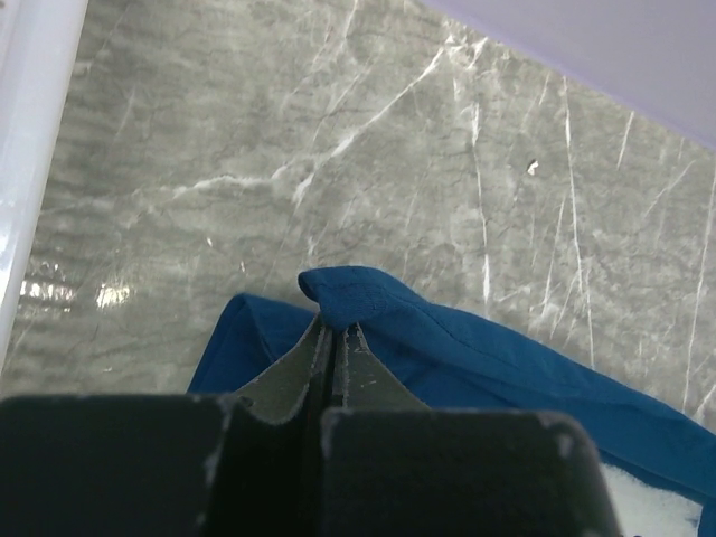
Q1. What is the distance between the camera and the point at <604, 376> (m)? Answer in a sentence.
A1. The point at <604, 376> sits about 0.350 meters away.

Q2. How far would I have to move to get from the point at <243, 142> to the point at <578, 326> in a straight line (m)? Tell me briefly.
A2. Around 0.283 meters.

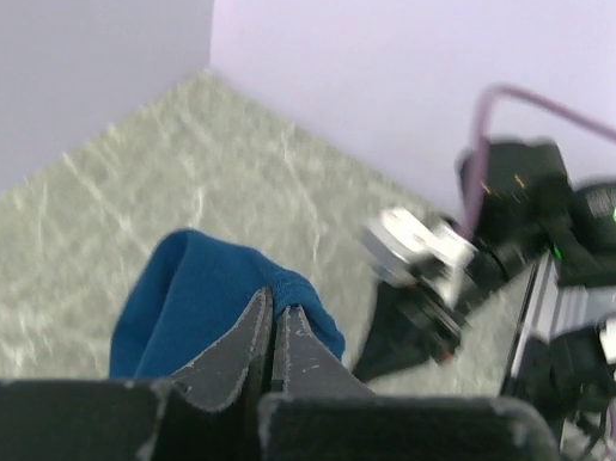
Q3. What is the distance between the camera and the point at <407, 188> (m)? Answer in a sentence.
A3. The point at <407, 188> sits about 0.839 meters away.

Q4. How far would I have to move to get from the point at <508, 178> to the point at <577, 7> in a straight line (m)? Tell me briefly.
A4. Around 0.409 meters.

